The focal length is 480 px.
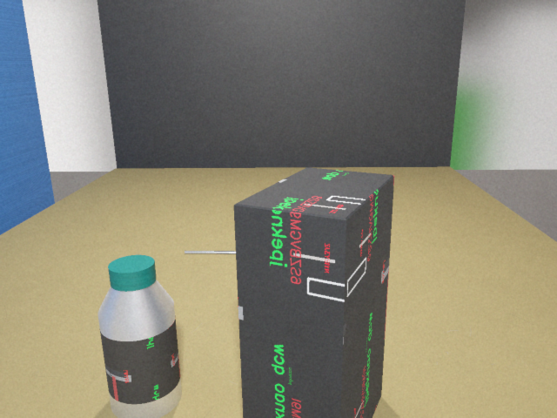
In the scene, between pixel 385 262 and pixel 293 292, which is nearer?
pixel 293 292

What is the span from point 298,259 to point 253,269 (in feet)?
0.09

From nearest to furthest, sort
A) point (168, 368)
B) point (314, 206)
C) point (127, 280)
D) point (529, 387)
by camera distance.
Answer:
1. point (314, 206)
2. point (127, 280)
3. point (168, 368)
4. point (529, 387)

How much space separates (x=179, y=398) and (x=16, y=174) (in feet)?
2.76

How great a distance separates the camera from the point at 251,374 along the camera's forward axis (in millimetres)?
268

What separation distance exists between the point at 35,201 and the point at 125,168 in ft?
0.69

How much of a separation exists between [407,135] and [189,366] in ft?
2.83

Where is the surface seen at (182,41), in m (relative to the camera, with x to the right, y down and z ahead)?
(-0.215, -0.375, 1.064)

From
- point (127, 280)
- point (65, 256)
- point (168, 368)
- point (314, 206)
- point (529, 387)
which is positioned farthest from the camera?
point (65, 256)

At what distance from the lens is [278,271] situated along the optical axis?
9.48 inches

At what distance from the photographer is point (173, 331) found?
328mm

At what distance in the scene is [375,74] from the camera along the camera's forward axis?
1066 millimetres

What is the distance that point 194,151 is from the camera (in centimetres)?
113.6

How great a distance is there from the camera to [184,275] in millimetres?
549

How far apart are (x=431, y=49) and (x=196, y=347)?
0.89 meters

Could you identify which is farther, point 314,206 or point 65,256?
point 65,256

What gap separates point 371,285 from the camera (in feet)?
0.90

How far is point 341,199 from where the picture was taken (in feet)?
0.81

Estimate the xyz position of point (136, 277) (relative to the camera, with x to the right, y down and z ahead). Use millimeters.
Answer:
(-91, 44, 306)

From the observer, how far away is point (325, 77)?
1.07 metres

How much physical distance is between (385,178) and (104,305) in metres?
0.20

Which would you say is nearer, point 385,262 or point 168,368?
point 385,262

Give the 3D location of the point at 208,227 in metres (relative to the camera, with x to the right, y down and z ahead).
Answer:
(-0.104, 0.028, 0.707)
